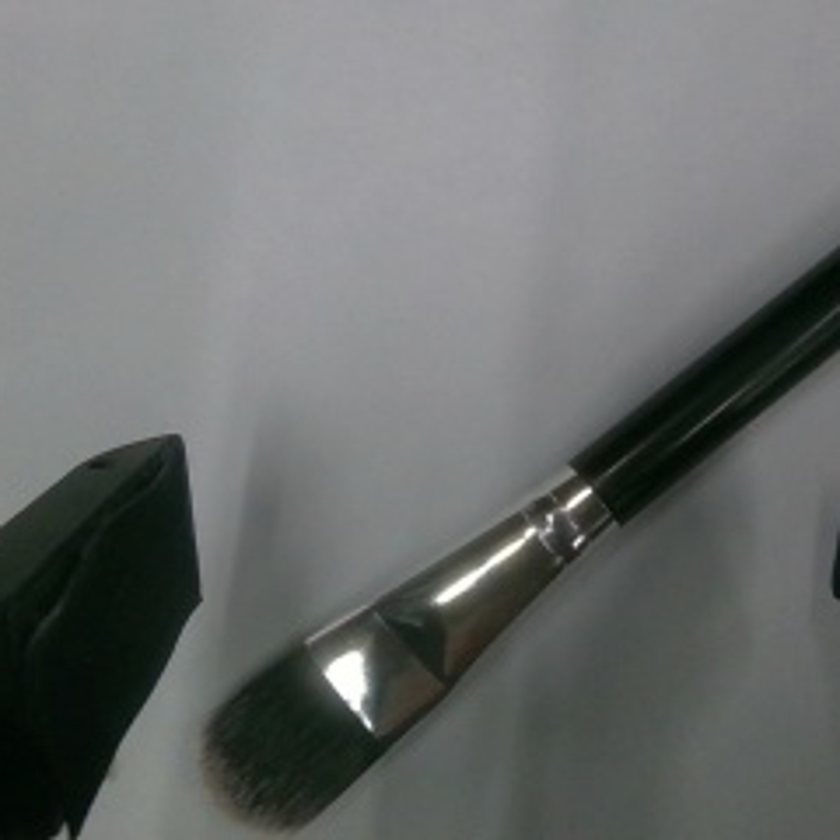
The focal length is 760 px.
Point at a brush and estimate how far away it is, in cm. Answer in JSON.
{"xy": [323, 708], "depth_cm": 10.6}
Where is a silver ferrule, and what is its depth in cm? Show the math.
Position in the image: (397, 652)
Edges: (343, 695), (592, 496)
Apparent span = sqrt((592 - 343)^2 + (695 - 496)^2) = 319 px
Actual span ≈ 4.5 cm
Depth = focal length * actual span / apparent span = 760 * 4.5 / 319 = 10.7 cm
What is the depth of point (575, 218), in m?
0.12
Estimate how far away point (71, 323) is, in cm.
12.0
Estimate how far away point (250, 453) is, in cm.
11.7
